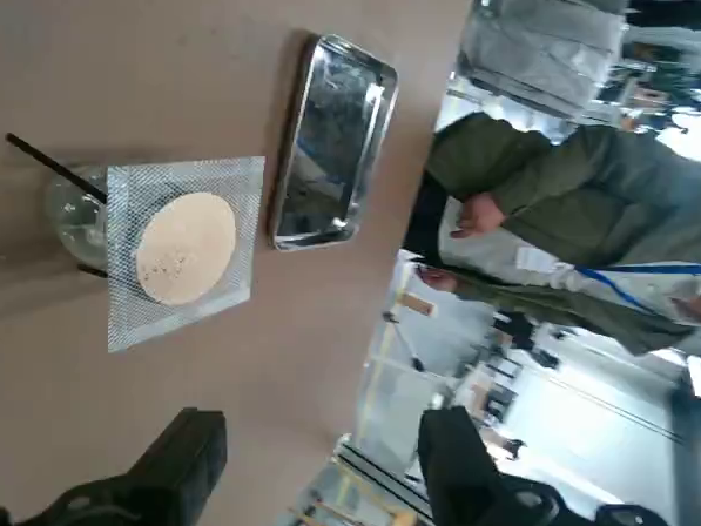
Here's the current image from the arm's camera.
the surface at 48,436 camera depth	42.1 cm
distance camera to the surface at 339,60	56.6 cm
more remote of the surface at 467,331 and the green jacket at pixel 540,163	the surface at 467,331
